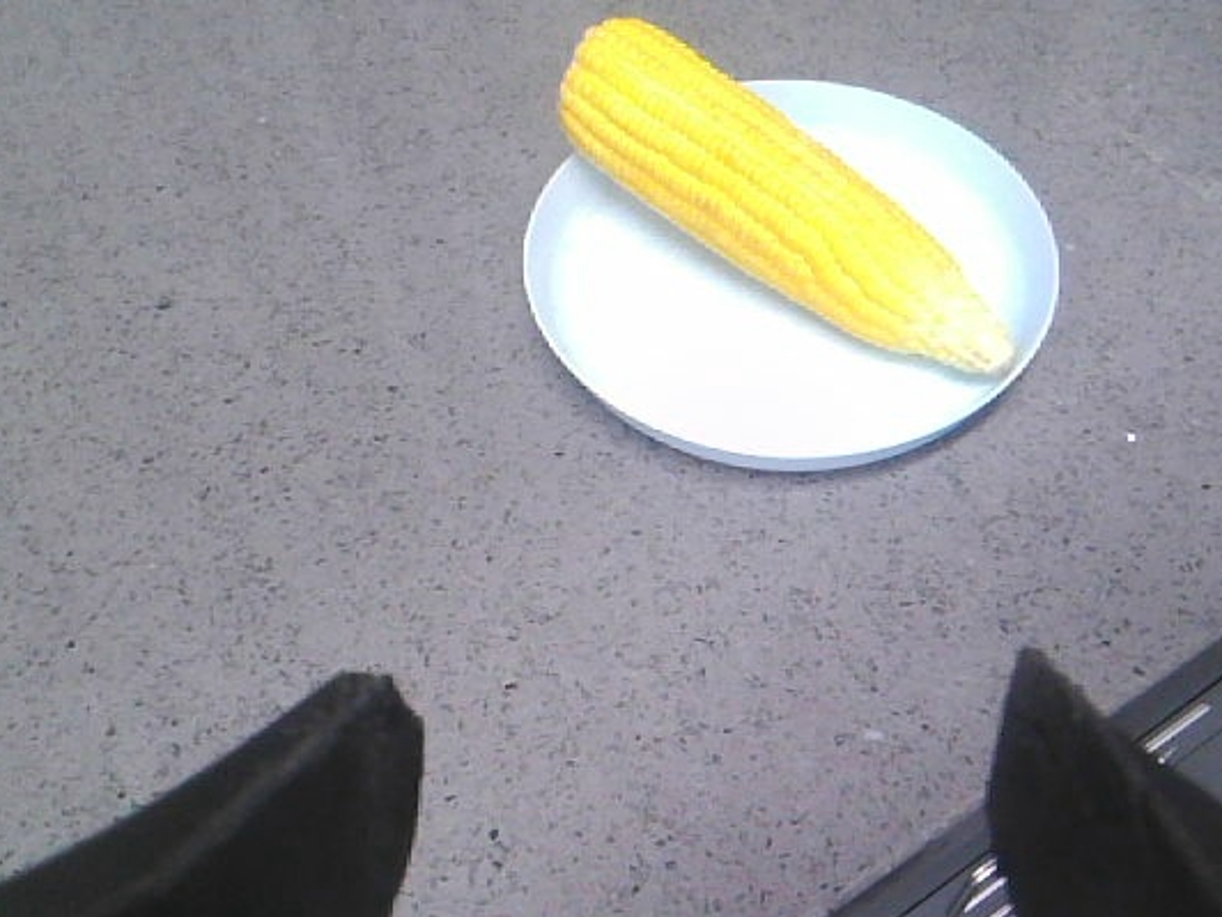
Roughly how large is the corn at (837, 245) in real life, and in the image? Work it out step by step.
Actual size ≈ 17.9 cm
Opposite edges: (574, 57), (1008, 367)
Size in the image = √((1008 - 574)² + (367 - 57)²) = 533 px
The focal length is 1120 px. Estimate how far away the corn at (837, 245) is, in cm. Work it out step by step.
Depth = focal length × actual size / size in the image = 1120 × 17.9 / 533 = 37.6 cm
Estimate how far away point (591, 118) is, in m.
0.385
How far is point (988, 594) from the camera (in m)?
0.334
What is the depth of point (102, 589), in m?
0.336
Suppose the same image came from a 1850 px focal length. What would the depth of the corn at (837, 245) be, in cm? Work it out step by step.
Depth = focal length × actual size / size in the image = 1850 × 17.9 / 533 = 62.1 cm
